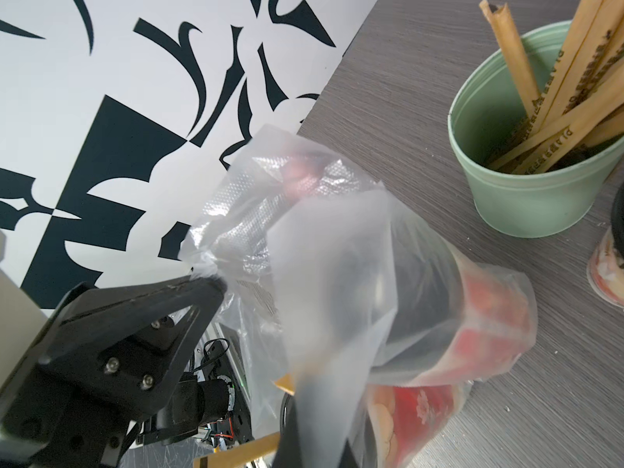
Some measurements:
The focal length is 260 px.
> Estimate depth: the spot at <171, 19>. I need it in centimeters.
Looks like 41 cm.
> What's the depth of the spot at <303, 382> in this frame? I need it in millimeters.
Close to 72 mm.
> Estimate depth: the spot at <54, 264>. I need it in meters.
Approximately 0.50 m.
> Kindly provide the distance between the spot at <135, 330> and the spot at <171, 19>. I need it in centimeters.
roughly 46 cm
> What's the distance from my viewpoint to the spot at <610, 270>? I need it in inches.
That's 7 in.
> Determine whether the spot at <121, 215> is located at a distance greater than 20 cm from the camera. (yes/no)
Yes
